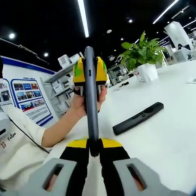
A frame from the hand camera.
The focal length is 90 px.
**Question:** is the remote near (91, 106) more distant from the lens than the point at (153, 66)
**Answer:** no

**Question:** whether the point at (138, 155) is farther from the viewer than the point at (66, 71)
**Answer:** no

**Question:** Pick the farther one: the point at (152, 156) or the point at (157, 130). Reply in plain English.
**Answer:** The point at (157, 130), it's more distant.

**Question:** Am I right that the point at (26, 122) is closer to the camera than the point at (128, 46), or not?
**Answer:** yes

